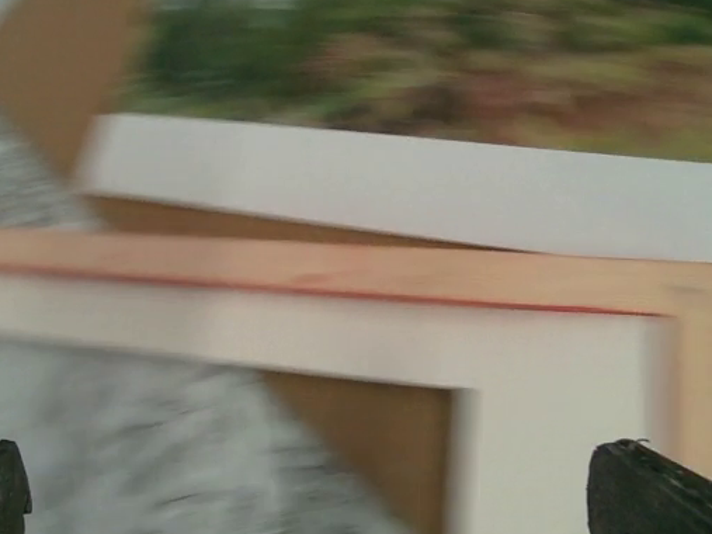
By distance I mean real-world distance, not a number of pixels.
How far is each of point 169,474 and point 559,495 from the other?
126 millimetres

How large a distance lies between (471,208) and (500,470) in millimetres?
82

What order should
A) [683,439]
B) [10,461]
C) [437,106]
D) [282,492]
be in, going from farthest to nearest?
[437,106]
[282,492]
[683,439]
[10,461]

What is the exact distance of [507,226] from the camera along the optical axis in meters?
0.202

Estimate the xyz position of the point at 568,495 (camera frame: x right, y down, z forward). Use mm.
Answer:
(59, 64, 178)

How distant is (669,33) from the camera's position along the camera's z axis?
0.686 ft

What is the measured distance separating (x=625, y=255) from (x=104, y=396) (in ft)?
0.606

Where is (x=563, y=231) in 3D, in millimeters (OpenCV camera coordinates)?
(64, -11, 198)

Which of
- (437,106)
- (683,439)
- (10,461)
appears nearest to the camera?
(10,461)

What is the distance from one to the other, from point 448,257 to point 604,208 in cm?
5.2

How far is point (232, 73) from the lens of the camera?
24.2cm

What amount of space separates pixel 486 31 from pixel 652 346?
0.397 ft

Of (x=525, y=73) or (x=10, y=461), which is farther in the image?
(x=525, y=73)

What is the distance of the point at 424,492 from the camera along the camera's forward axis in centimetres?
18.7

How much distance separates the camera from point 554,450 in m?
0.180

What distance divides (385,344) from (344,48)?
0.116 meters

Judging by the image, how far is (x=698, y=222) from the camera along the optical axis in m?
0.191

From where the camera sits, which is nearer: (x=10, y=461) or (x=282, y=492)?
(x=10, y=461)

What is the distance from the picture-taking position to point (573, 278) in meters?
0.186

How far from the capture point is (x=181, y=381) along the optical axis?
8.45 inches

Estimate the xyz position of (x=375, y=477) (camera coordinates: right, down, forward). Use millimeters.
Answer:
(6, 65, 192)

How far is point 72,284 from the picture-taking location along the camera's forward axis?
0.737 ft

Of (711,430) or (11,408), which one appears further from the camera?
(11,408)
